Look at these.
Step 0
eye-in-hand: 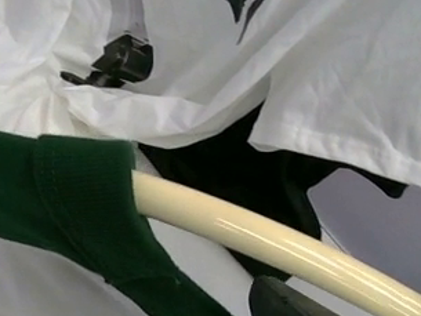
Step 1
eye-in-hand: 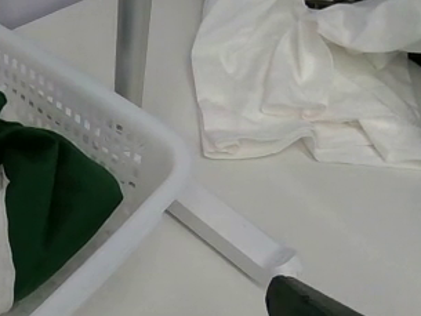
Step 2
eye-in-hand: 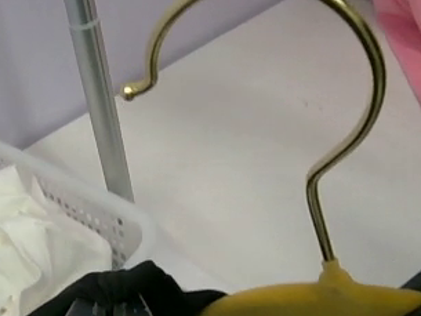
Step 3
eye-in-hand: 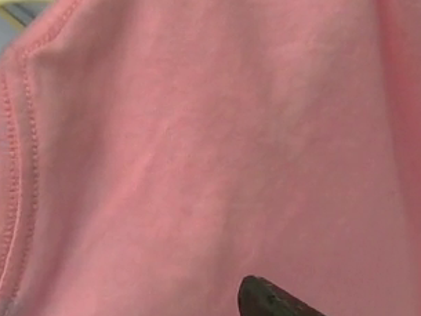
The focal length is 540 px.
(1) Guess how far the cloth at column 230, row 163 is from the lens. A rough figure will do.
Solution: 193 millimeters
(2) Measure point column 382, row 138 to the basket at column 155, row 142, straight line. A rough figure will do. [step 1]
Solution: 249 millimeters
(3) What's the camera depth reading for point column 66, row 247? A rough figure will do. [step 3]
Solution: 184 millimeters
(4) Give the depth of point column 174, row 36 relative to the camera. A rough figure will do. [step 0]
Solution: 580 millimeters
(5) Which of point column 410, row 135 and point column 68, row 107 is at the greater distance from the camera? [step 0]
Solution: point column 68, row 107
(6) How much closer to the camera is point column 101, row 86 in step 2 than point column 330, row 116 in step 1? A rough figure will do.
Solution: 109 millimeters
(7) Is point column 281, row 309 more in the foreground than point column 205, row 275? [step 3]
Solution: yes
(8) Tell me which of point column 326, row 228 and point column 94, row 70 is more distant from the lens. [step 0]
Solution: point column 326, row 228
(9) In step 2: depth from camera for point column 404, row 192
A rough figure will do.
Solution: 593 millimeters
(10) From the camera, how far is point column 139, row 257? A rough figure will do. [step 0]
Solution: 138 millimeters
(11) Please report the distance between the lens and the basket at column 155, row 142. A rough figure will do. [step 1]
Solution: 384 millimeters
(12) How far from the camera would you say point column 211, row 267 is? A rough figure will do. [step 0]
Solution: 592 millimeters
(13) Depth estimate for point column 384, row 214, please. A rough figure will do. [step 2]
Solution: 574 millimeters
